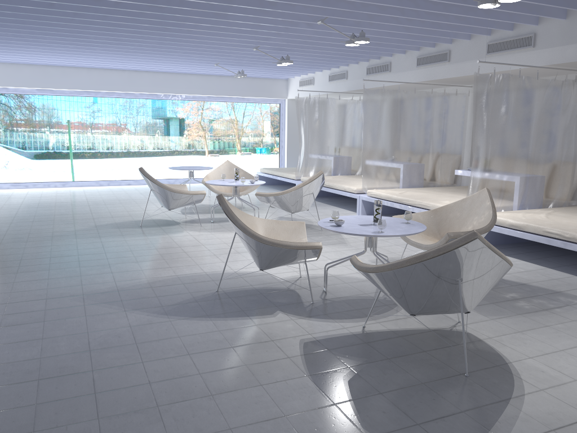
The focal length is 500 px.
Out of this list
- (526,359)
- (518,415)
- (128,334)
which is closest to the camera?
(518,415)

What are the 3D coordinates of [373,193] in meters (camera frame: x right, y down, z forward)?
(1.22, -0.33, 7.16)

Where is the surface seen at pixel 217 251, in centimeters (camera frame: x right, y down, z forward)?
(-73, 36, 516)

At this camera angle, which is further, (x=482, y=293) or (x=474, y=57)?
(x=474, y=57)

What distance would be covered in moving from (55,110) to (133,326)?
1012 centimetres

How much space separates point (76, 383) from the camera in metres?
2.45

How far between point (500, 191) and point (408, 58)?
10.4 ft

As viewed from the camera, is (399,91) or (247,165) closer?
(399,91)

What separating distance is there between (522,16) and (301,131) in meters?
4.49

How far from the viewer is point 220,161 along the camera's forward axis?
13482mm

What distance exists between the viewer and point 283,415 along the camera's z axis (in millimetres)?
2198

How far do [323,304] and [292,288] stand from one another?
0.42 meters

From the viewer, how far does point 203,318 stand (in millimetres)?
3317

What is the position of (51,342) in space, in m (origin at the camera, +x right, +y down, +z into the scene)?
(-1.38, 0.73, 2.91)

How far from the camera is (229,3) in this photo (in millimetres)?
4927

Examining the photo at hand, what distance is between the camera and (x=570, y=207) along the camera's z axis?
18.9ft

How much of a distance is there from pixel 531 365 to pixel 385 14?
153 inches

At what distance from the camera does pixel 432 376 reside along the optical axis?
2569 mm

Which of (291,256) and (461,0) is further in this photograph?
(461,0)

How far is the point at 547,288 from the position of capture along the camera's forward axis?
406 centimetres

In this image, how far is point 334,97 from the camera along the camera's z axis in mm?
11292

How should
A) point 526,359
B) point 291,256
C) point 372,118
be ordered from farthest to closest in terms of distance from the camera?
point 372,118 > point 291,256 > point 526,359

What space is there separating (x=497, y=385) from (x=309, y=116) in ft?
24.3
